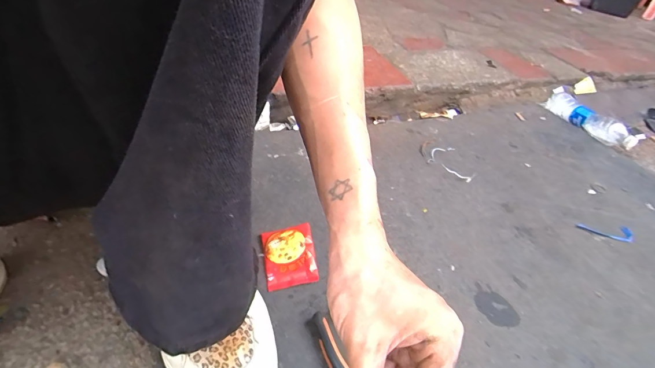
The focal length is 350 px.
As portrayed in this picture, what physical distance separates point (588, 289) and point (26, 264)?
76.0cm

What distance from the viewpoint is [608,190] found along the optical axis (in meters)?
0.723

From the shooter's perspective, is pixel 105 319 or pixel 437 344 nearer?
pixel 437 344

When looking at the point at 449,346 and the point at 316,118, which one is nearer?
the point at 449,346

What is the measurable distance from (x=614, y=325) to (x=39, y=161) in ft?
2.225

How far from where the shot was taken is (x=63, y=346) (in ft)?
1.214

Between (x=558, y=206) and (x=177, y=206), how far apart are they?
2.318 feet

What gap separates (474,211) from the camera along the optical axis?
609 mm

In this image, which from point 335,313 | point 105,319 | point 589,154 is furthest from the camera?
point 589,154

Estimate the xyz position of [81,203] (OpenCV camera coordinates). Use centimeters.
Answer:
(-26.6, 2.2, 37.3)

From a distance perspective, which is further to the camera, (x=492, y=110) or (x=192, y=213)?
(x=492, y=110)

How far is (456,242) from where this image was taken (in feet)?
1.756

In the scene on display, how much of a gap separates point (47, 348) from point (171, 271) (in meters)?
0.303

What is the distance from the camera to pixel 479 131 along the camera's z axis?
90.8 cm

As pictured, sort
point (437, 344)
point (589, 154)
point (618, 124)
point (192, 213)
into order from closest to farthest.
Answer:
point (192, 213)
point (437, 344)
point (589, 154)
point (618, 124)

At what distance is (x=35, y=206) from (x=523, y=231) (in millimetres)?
676

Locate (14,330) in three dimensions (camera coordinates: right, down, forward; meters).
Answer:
(-0.339, 0.159, 0.375)

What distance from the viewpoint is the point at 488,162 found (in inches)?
29.95

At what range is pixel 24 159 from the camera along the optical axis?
28.3 cm

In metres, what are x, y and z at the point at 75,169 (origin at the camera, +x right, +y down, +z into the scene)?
(-0.226, -0.013, 0.311)

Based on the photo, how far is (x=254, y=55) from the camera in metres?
0.130

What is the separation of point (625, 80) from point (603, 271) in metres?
1.433

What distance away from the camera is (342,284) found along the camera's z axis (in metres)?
0.213
